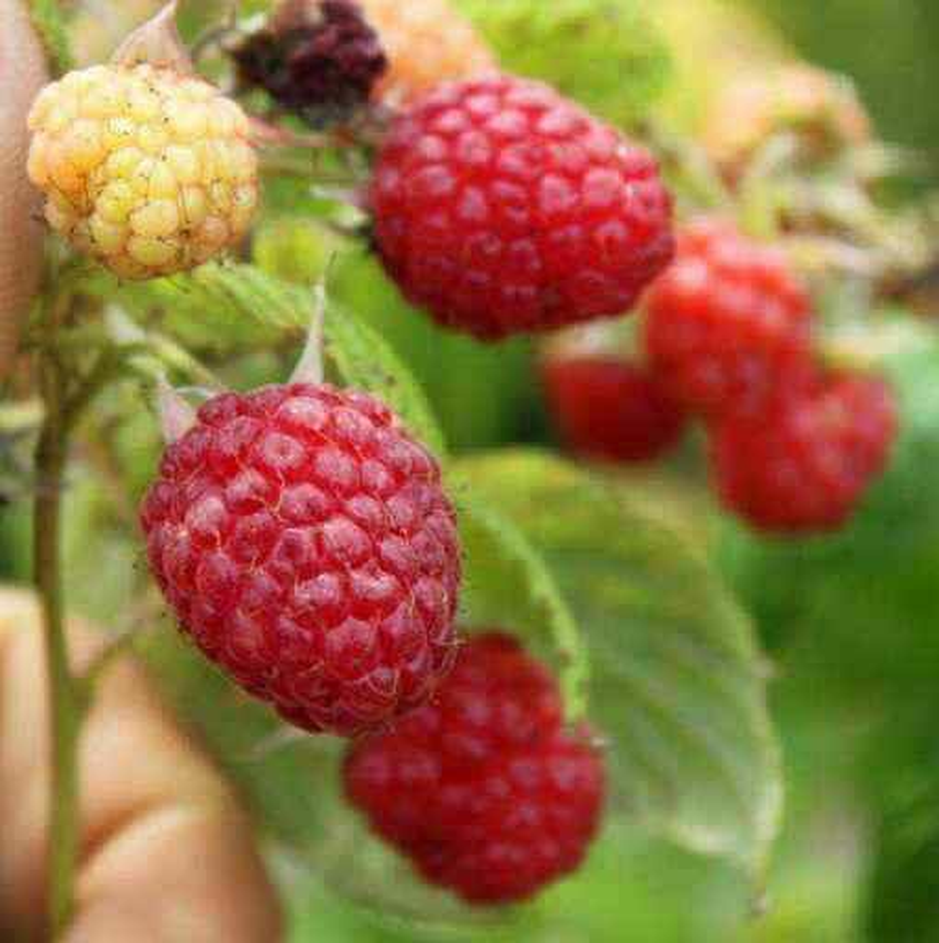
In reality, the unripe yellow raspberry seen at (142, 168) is 15 mm wide.
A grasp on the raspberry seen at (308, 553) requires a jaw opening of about 17 mm.
